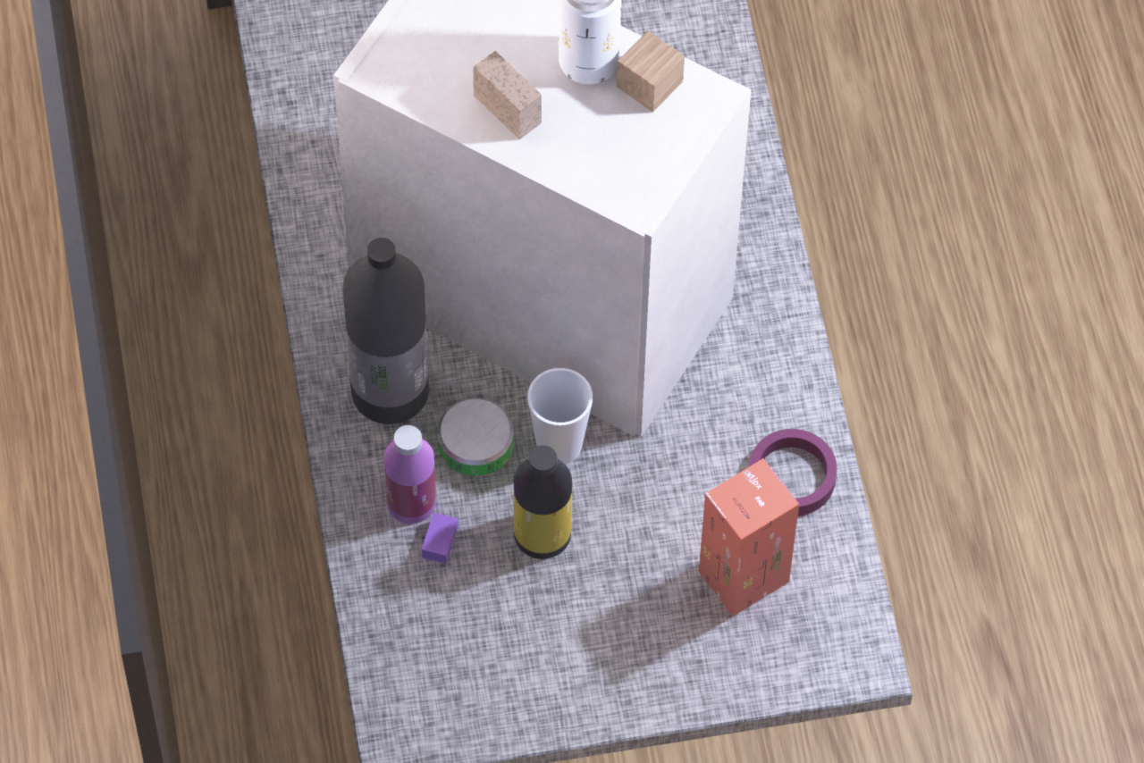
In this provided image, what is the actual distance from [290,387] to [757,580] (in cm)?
135.7

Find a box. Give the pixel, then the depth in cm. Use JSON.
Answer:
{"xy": [748, 537], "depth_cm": 431.7}

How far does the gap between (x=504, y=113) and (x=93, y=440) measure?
55.1cm

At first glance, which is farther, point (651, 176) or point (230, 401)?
point (230, 401)

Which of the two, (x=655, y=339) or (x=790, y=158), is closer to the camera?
(x=655, y=339)

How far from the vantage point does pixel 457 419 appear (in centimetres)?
455.0

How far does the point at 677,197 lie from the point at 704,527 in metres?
0.39

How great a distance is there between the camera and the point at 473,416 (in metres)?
4.55

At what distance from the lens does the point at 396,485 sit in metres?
4.45

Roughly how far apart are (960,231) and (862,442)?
36.9 cm

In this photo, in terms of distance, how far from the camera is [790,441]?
179.73 inches

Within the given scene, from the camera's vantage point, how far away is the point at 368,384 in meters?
4.51

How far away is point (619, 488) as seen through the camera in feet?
14.93

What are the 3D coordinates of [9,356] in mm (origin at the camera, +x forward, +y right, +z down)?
(5655, -779, -34)

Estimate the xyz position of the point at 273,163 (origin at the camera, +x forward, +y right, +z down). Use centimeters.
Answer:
(475.0, -34.8, -25.3)

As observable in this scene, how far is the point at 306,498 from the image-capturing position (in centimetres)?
555.3

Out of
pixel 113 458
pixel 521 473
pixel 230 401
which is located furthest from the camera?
pixel 230 401

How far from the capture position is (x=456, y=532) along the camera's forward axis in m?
4.52
